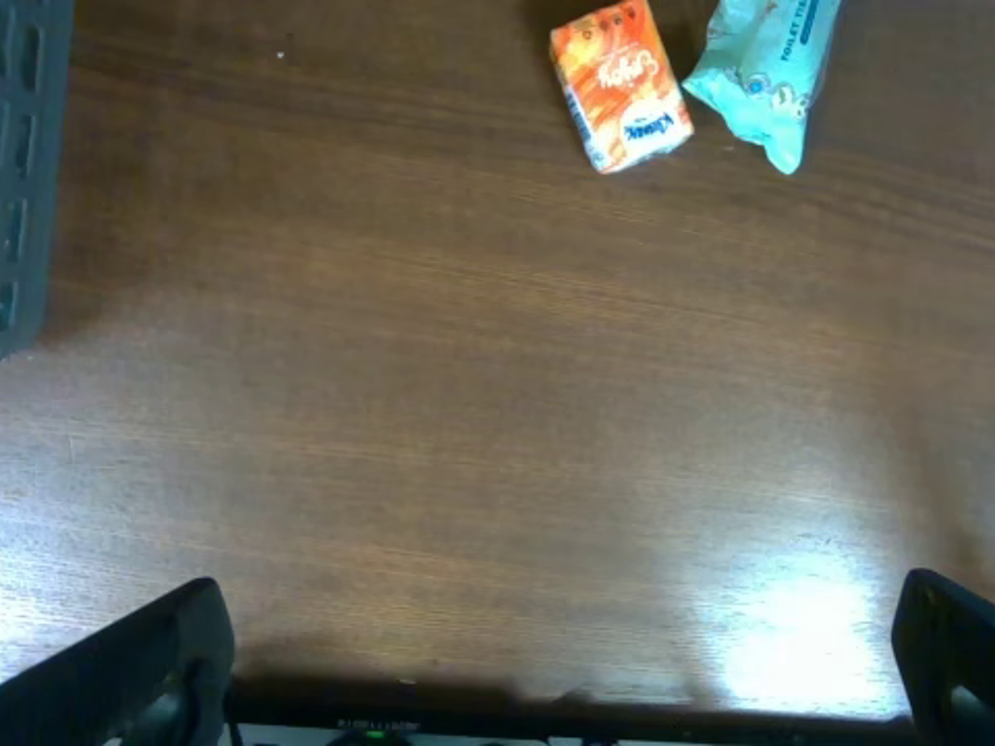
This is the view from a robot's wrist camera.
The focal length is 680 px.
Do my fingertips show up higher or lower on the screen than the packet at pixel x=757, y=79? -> Lower
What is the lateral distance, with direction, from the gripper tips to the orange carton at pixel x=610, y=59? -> Right: 22 millimetres
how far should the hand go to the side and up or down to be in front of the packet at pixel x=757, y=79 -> Right: 95 millimetres, up: 57 millimetres
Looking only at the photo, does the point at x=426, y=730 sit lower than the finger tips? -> Yes
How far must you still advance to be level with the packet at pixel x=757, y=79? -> Approximately 296 millimetres
